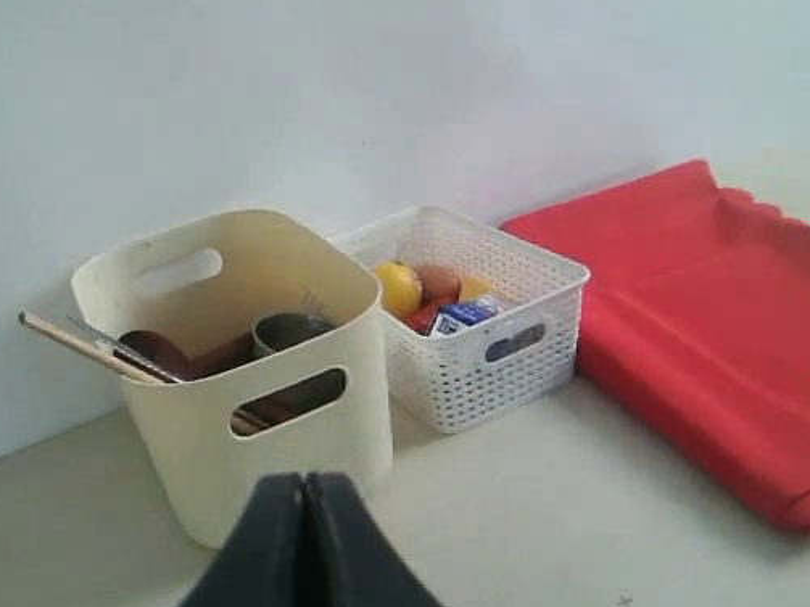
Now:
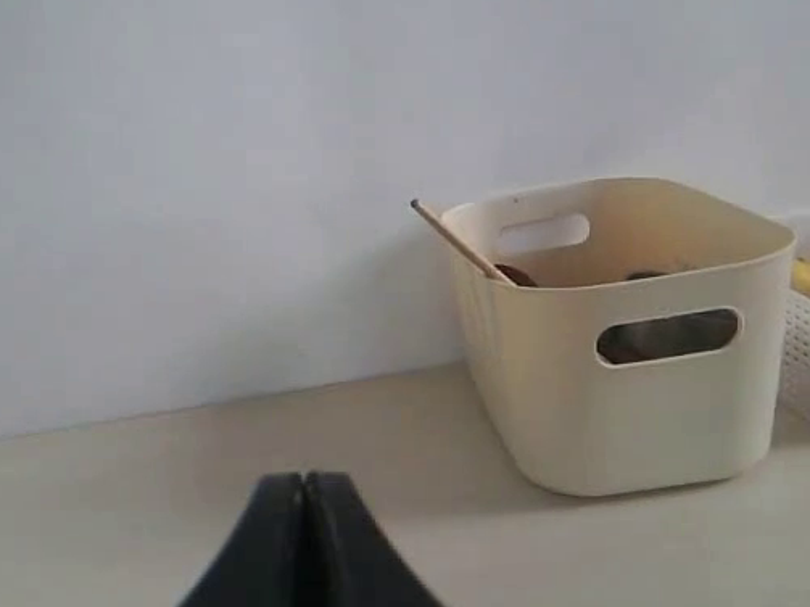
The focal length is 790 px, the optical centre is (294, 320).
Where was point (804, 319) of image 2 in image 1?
[402, 340]
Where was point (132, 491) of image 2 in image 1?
out of view
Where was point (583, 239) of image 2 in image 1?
[218, 271]
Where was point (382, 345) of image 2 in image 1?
[38, 409]
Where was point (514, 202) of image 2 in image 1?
[146, 246]
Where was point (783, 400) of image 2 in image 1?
[399, 402]
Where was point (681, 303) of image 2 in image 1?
[297, 372]
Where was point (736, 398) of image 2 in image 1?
[356, 435]
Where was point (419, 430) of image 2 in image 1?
[88, 504]
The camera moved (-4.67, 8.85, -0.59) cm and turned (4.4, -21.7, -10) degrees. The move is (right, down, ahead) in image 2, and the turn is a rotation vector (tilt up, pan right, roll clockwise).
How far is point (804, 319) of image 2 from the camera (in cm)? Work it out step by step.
Match in image 1: (402, 340)
Lens distortion: small
With the camera's turn undone = (402, 340) rotated by (-4.4, 21.7, 10) degrees = (729, 458)
Shift in y = 458 - 319 = 139 px
Pixels from centre = 458 - 320 = 138 px
Depth = (focal length * move down - pixels from centre * move ahead) / shift = (790 * 8.85 - 138 * (-0.59)) / 139 = (6991.5 - (-81.42)) / 139 = 7072.92 / 139 = 50.9 cm
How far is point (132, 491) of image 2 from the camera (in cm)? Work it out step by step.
Match in image 1: out of view, so can't triangulate
Estimated depth: about 58.5 cm
